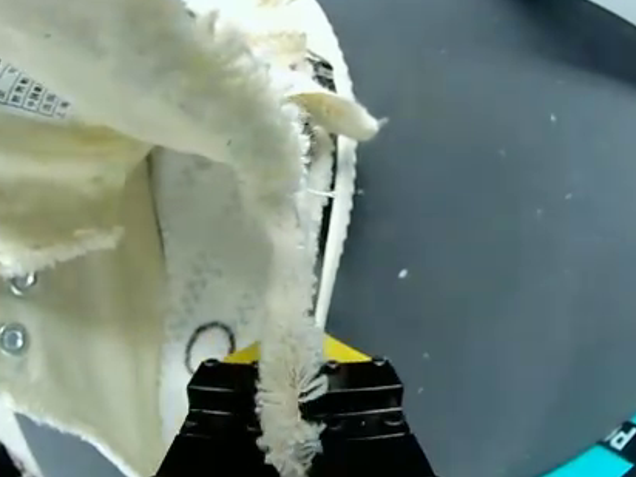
pixel (465, 167) distance to camera (cm): 14.7
direct distance pixel (437, 436)–pixel (439, 94) (cm): 18.6
pixel (162, 176) z-depth (cm): 13.0
camera range to pixel (417, 399) (cm): 15.3
d(pixel (417, 399), pixel (465, 167)) (cm): 12.1
pixel (571, 145) camera range (cm): 14.9
distance pixel (571, 145) to pixel (573, 213) (cm): 4.1
